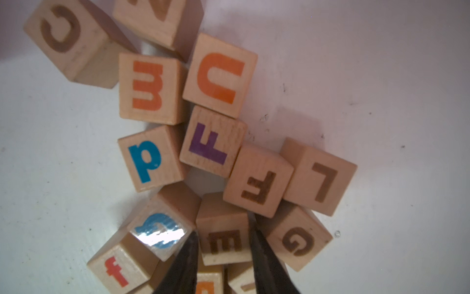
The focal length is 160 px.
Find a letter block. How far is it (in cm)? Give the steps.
Location: (224, 64)
Edges: (190, 66), (248, 85)
Apparent size = sqrt((248 - 190)**2 + (85 - 66)**2) = 61 px
Physical size ~ 3.0 cm
Distance from the camera = focal length * physical size / apparent size = 160 * 3.0 / 61 = 7.9 cm
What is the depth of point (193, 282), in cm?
8.3
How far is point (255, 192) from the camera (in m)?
0.090
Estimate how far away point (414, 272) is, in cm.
13.4
